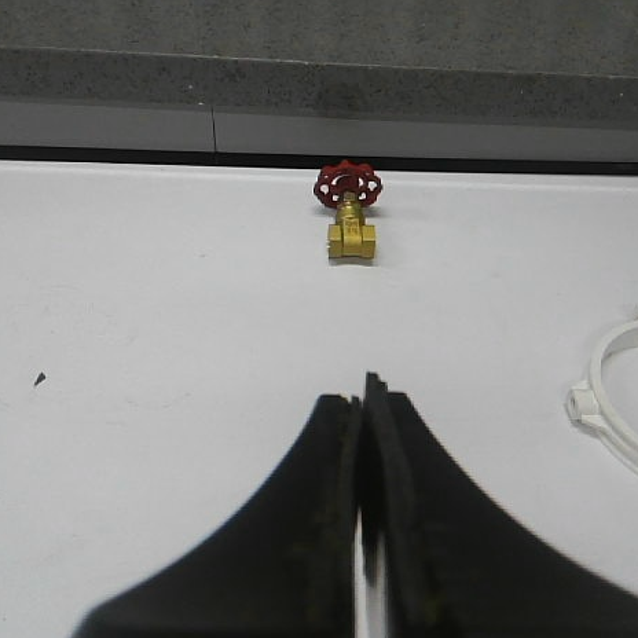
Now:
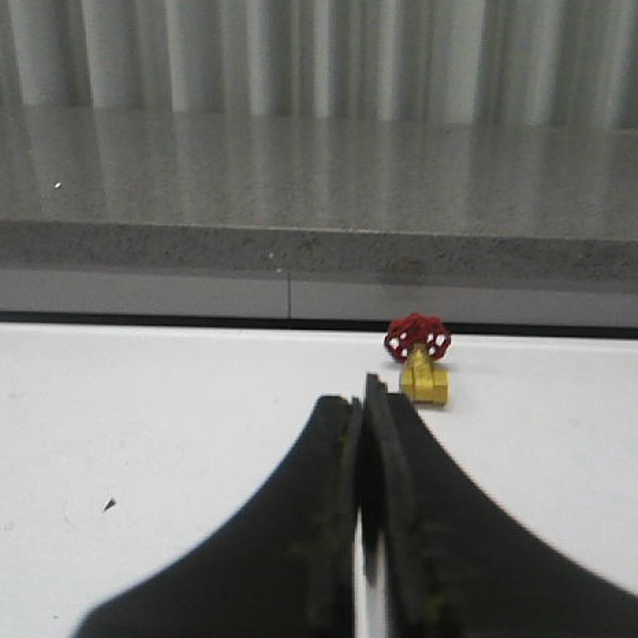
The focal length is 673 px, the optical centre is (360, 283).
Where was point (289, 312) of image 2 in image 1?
[214, 147]
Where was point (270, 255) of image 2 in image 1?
[189, 86]
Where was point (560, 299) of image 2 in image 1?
[497, 133]
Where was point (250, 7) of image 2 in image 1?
out of view
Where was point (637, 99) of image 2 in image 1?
out of view
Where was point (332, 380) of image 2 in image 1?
[261, 230]
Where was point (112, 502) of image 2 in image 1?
[41, 376]
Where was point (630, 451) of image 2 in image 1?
[542, 305]
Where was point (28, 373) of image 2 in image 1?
out of view
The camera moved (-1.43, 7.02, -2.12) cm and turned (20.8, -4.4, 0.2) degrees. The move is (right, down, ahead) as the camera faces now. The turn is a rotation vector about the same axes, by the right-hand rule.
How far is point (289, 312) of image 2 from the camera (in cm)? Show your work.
In image 1: (214, 147)
Lens distortion: small
Without the rotation = (214, 147) rotated by (-20.8, 4.4, -0.2) degrees = (269, 395)
Shift in y = 395 − 312 = 83 px
Pixels from centre = 395 − 283 = 112 px
Depth = (focal length × move down − pixels from centre × move ahead) ÷ shift = (673 × 7.02 − 112 × (-2.12)) ÷ 83 = (4724.46 − (-237.44)) ÷ 83 = 4961.9 ÷ 83 = 59.8 cm
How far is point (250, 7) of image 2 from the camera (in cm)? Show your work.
In image 1: out of view, so can't triangulate
Depth by eye ≈ 102.4 cm
